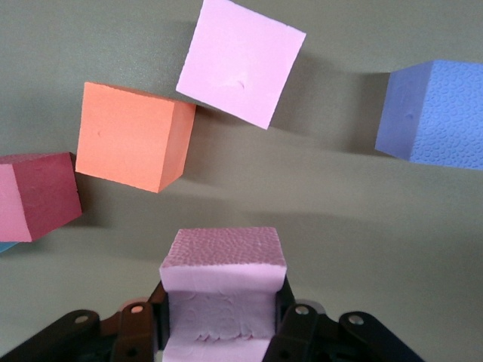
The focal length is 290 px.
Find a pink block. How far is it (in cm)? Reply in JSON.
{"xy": [244, 52], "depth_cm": 17.3}
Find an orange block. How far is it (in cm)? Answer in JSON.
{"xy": [134, 135], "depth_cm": 19.0}
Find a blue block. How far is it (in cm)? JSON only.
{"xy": [432, 120], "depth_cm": 17.5}
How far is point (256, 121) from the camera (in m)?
0.182
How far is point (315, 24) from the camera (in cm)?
22.0
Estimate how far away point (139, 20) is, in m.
0.229
